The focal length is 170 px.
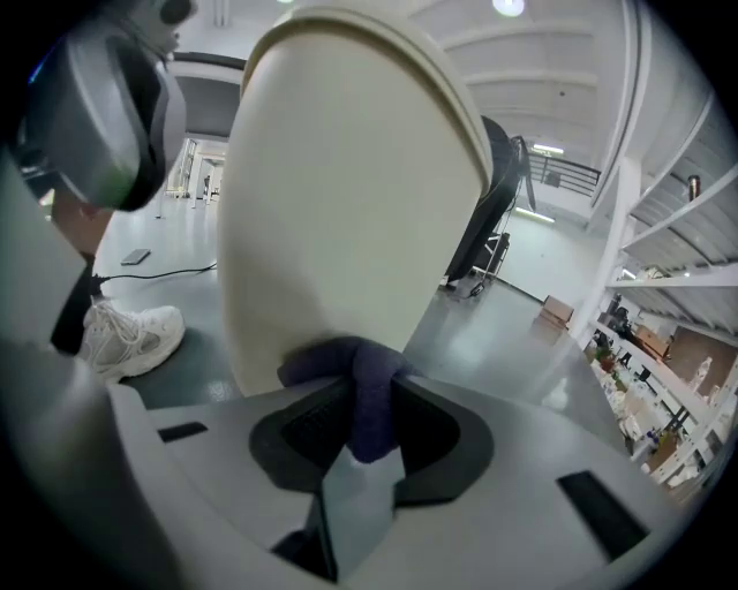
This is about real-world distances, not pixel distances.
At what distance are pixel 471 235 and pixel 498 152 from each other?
1.986 ft

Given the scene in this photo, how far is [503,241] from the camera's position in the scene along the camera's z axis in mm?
2165

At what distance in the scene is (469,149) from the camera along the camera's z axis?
107 millimetres

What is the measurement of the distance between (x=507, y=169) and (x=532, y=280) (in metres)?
4.831

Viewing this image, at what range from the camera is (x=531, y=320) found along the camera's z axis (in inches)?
52.06

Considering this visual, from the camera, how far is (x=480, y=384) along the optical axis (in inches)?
16.29

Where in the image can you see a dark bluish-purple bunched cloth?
[352, 368]

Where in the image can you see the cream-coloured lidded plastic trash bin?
(346,196)

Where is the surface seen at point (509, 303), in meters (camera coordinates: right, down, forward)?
(1.614, 0.169, 1.714)

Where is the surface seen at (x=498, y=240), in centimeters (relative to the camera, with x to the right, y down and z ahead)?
(173.8, -66.7, 200.6)

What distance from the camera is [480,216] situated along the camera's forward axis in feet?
3.508

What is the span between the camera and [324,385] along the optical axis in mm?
85

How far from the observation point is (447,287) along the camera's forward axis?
1.413m

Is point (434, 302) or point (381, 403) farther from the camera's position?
point (434, 302)

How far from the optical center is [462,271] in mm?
1287

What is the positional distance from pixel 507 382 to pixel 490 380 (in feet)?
0.279

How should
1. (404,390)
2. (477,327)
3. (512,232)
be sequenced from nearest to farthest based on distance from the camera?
(404,390), (477,327), (512,232)

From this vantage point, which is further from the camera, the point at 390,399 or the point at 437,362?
the point at 437,362

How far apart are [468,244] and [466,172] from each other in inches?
48.77
